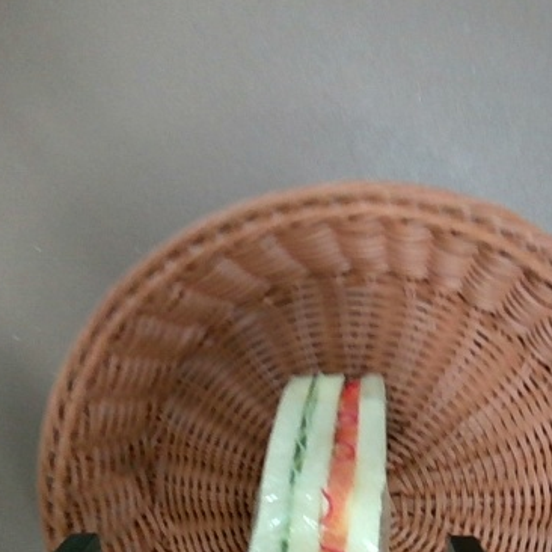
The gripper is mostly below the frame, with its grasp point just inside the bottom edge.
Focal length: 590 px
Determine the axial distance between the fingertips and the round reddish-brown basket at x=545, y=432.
Approximately 4.6 in.

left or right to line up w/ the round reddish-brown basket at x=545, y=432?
Right, judging by the image.

